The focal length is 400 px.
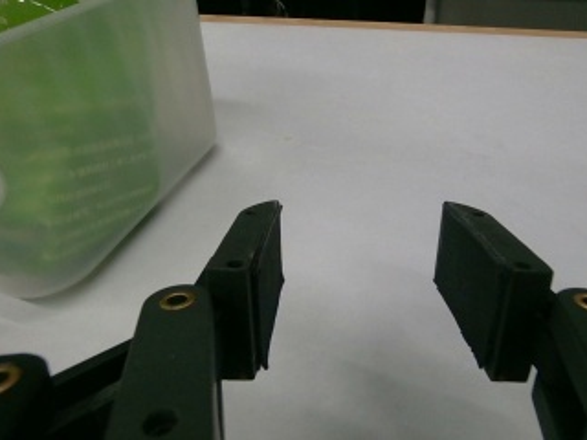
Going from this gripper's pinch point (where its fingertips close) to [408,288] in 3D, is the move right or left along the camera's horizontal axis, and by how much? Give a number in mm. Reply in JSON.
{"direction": "right", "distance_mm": 25}

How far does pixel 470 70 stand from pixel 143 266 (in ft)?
0.809

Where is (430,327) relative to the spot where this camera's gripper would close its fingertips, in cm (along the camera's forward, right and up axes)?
(2.3, 2.9, -3.1)

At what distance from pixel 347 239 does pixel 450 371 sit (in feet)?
0.218

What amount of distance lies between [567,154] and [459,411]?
151 mm

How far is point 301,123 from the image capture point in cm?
24.2

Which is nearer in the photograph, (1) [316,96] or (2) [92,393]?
(2) [92,393]

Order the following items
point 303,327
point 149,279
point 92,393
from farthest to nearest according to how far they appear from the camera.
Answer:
point 149,279
point 303,327
point 92,393

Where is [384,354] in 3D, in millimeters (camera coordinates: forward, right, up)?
(129, 30, -44)

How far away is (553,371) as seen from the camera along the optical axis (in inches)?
2.56

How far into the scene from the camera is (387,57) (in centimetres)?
30.1

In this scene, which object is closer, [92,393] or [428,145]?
[92,393]

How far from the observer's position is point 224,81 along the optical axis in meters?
0.297

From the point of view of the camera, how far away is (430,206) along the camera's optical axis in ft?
0.581

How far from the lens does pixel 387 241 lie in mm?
165

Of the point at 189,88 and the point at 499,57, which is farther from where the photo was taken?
the point at 499,57

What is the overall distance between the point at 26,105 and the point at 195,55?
0.277ft

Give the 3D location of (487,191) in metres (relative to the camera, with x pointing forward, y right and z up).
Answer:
(0.180, 0.091, 0.013)

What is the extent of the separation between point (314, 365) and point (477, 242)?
0.239 feet

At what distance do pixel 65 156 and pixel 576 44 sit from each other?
347 millimetres

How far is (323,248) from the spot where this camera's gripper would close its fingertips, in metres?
0.056

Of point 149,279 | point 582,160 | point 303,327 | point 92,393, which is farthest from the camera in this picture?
point 582,160

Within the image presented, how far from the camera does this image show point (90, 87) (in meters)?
0.142

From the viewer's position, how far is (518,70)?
0.869 feet

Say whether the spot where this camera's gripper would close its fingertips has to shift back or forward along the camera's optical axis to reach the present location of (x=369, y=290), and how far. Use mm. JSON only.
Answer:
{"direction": "forward", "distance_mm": 37}

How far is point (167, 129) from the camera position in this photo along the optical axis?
0.608ft

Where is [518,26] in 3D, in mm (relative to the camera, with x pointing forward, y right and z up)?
(1319, 782, 675)
